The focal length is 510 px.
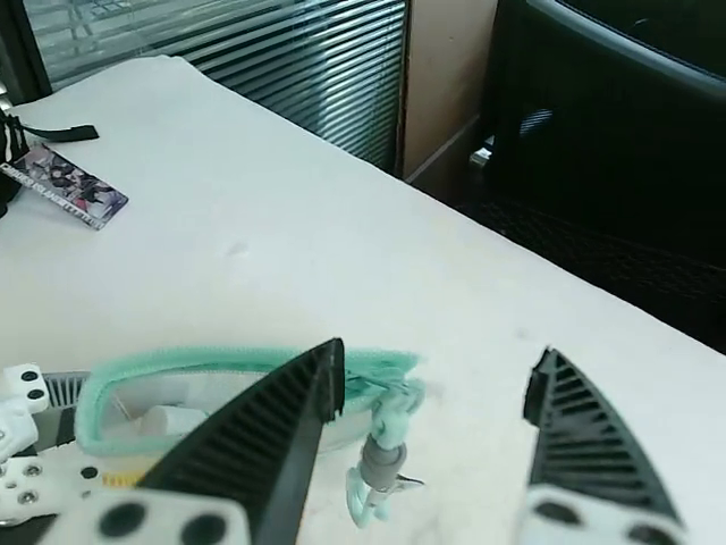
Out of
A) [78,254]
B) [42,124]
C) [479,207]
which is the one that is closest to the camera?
[78,254]

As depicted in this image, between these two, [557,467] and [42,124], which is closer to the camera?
[557,467]

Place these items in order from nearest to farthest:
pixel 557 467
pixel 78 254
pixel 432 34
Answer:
1. pixel 557 467
2. pixel 78 254
3. pixel 432 34

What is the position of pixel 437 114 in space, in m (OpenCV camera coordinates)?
(0.160, -0.406, 1.309)

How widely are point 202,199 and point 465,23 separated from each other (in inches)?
38.20

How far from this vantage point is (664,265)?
2.258 ft

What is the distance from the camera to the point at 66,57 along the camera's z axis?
652 millimetres

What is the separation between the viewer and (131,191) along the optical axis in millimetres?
523

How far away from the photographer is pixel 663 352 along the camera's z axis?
45.2 centimetres

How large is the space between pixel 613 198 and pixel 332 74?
2.109 ft

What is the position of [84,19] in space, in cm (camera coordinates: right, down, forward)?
(-36.9, -32.1, 64.9)

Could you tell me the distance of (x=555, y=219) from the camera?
0.754m

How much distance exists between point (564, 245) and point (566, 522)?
0.720m

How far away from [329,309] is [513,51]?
377mm

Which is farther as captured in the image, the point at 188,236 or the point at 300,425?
the point at 188,236

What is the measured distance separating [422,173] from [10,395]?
126.2 cm

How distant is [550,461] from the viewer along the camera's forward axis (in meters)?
0.089

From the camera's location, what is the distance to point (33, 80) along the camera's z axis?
2.000 ft

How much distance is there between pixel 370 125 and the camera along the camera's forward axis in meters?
1.244

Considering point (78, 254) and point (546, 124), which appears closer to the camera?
point (78, 254)

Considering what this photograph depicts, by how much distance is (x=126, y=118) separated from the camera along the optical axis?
0.608m

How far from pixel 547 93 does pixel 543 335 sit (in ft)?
1.011

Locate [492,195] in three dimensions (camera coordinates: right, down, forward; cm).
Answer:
(18.7, -12.1, 80.8)
